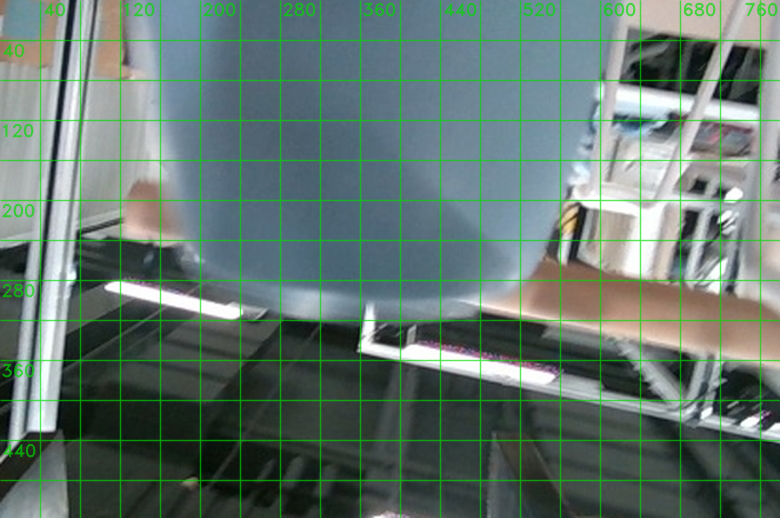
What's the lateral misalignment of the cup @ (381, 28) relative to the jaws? Right by 1.9 centimetres.
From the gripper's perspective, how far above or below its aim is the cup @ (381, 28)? Up by 9.3 centimetres.
